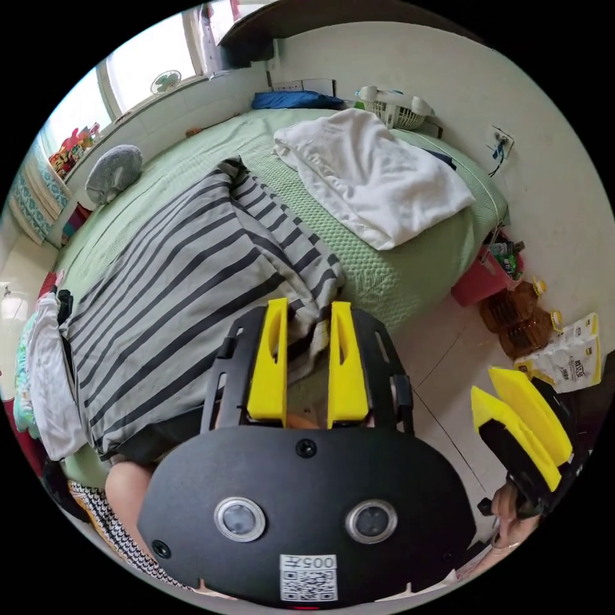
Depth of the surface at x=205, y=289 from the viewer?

Estimated at 0.165 m.

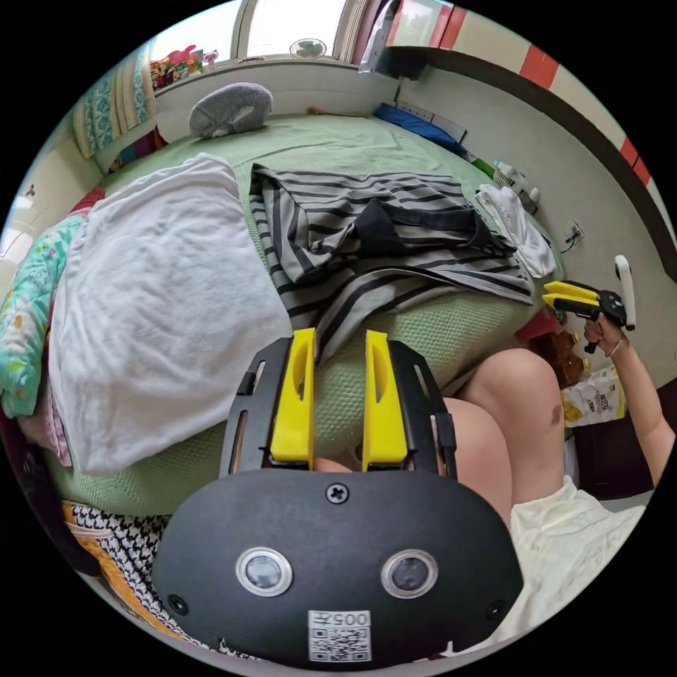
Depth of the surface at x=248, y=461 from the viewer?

Estimated at 0.058 m.

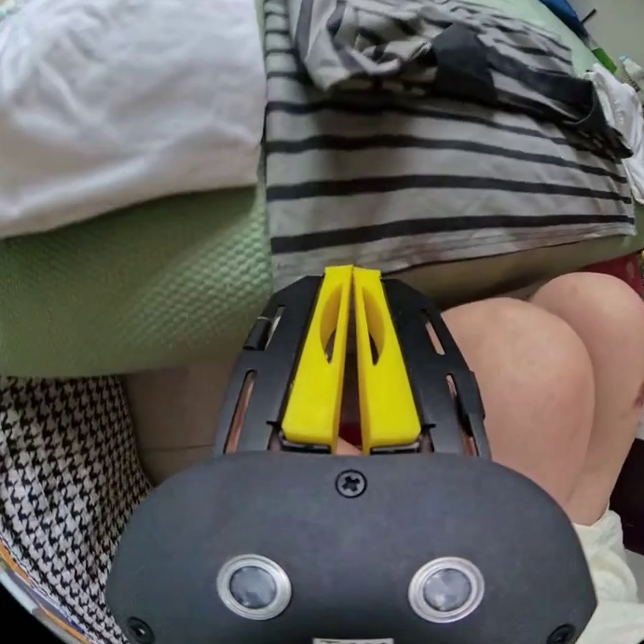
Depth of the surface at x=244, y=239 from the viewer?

Estimated at 0.160 m.

